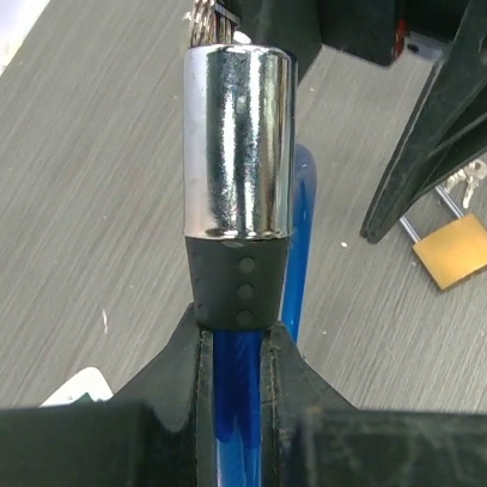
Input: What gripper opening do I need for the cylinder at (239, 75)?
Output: 0.023 metres
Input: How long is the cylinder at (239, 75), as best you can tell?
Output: 0.038 metres
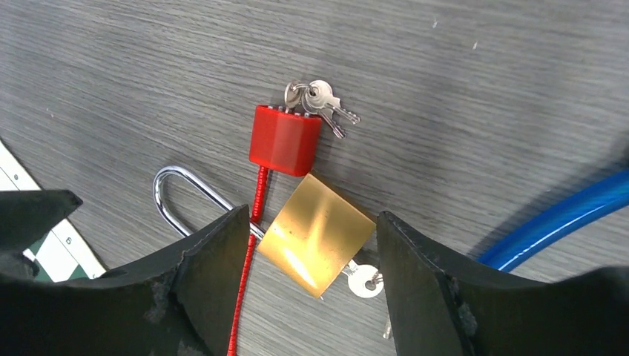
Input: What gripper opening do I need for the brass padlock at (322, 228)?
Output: 0.045 metres
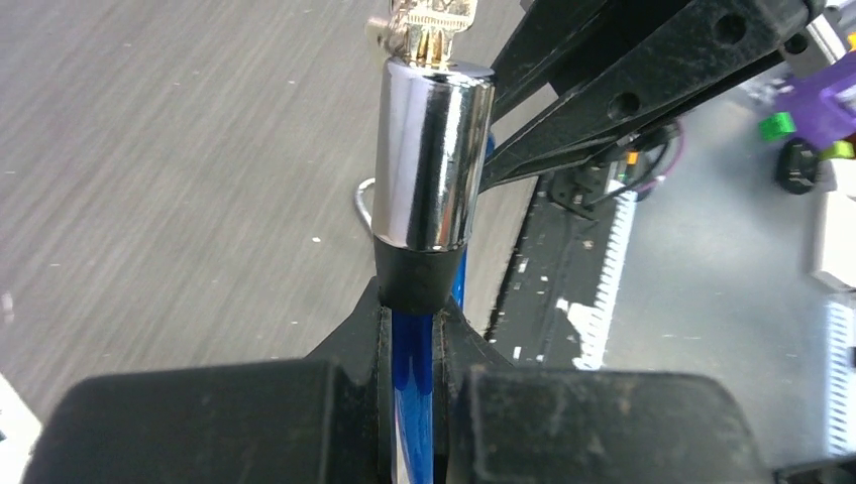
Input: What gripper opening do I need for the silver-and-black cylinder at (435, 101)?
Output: 0.024 metres
